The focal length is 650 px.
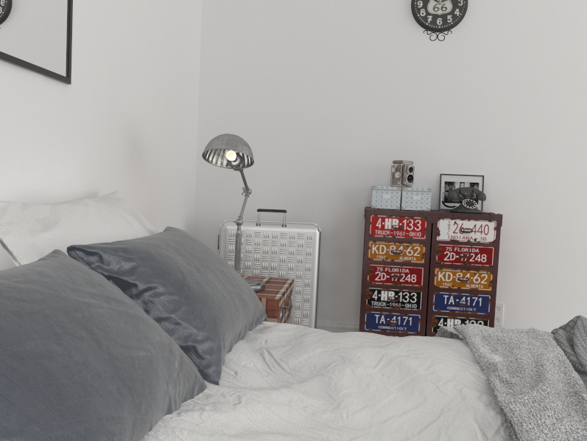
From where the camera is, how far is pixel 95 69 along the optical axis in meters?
2.49

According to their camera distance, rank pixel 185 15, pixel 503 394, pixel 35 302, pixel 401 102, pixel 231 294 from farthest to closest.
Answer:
pixel 401 102 → pixel 185 15 → pixel 231 294 → pixel 503 394 → pixel 35 302

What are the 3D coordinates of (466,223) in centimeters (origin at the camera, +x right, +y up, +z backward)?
(97, -2, -371)

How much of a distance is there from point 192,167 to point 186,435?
303cm

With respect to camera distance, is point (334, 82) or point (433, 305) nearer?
point (433, 305)

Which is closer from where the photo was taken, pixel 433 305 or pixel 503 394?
pixel 503 394

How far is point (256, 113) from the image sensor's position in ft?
13.4

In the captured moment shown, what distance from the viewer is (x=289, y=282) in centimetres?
333

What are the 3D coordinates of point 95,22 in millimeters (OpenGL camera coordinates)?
(-754, 753, -2468)

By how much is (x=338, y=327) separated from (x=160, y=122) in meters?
1.68

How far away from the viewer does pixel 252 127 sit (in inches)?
161

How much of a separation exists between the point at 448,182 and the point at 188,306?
266 cm

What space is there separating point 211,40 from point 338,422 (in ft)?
10.2

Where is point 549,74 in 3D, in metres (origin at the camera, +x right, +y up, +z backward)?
(1.49, 0.85, -3.90)

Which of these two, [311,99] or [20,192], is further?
[311,99]

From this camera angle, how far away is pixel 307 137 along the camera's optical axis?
4053 millimetres

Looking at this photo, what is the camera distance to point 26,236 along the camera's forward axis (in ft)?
5.30

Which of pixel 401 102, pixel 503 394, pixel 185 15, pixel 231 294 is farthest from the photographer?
pixel 401 102

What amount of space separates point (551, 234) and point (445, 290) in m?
0.76

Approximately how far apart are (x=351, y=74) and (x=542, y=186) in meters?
1.31

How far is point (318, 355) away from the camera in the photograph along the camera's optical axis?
1866 millimetres

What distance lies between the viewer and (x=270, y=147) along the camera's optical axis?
13.4 ft

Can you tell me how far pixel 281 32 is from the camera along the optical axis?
404 centimetres
